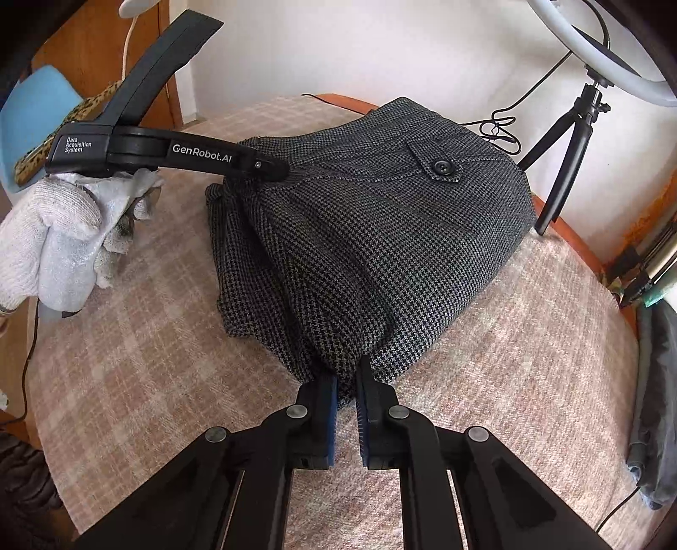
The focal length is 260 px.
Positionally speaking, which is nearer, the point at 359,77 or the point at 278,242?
the point at 278,242

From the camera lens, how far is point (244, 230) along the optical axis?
0.153m

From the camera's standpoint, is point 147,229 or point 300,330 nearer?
point 300,330

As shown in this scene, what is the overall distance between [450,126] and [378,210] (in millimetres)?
142

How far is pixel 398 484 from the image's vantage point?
10.5 cm

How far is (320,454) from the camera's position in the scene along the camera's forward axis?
64mm

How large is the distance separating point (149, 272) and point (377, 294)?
0.166 metres

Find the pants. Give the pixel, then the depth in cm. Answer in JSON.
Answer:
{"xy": [372, 228], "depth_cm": 14.0}

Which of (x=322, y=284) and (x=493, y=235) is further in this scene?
(x=493, y=235)

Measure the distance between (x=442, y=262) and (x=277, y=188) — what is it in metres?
0.114

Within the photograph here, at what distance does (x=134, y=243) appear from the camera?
6.80 inches

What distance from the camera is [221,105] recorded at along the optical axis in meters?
0.866

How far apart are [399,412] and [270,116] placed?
432 millimetres

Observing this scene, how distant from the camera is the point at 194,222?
0.620 ft

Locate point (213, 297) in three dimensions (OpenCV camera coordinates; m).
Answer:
(-0.082, 0.003, 0.154)

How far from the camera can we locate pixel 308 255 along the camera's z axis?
0.426 feet

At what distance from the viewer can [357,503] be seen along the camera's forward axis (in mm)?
98

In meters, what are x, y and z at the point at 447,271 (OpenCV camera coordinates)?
(0.058, -0.012, 0.135)
